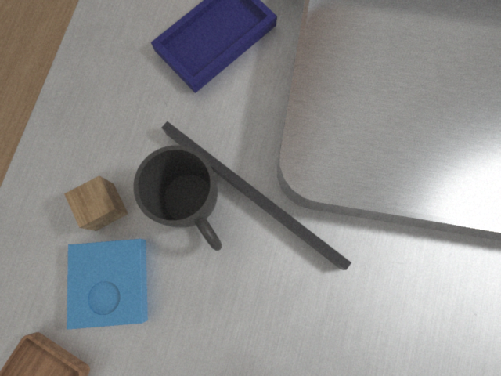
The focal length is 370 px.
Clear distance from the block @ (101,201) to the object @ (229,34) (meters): 0.150 meters
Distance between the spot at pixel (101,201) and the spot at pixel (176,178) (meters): 0.088 meters
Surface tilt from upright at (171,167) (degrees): 6 degrees
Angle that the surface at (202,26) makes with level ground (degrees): 0 degrees
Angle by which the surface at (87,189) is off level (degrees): 0 degrees
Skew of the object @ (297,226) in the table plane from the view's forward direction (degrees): 48 degrees
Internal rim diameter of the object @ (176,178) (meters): 0.071 meters
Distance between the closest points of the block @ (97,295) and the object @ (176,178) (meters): 0.032 meters
